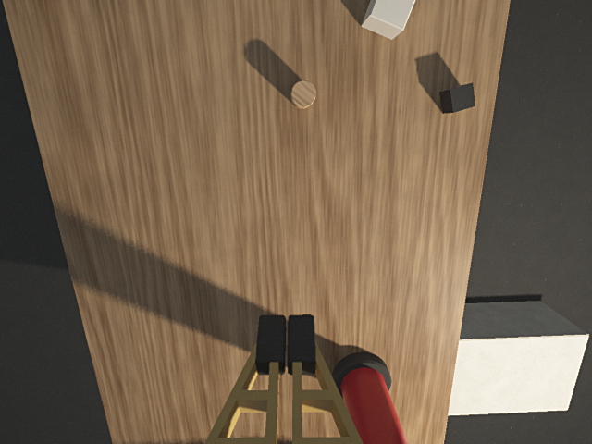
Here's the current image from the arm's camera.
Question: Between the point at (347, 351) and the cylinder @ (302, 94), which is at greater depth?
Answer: The point at (347, 351)

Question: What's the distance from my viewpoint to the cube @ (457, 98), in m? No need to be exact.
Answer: 0.37 m

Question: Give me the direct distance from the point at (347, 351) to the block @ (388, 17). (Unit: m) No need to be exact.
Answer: 0.44 m

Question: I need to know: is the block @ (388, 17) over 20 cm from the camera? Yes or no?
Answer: Yes

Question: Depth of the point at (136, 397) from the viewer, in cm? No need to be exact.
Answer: 50 cm

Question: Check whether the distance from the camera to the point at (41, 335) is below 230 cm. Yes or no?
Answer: Yes

